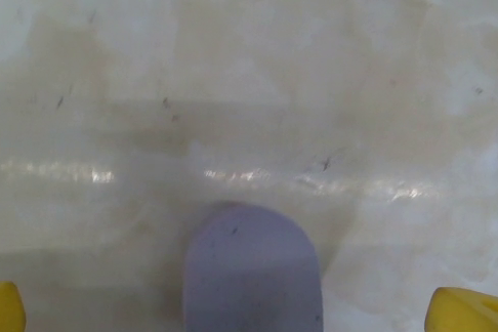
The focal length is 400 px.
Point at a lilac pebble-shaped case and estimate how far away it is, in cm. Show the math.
Position in the image: (252, 315)
Edges: (182, 302), (322, 302)
Size in pixels = 322 - 182 = 140 px
True size ~ 4.0 cm
Distance from the camera = focal length * true size / size in pixels = 400 * 4.0 / 140 = 11.4 cm
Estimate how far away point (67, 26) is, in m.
0.132
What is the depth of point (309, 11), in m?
0.145
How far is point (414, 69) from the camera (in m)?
0.151
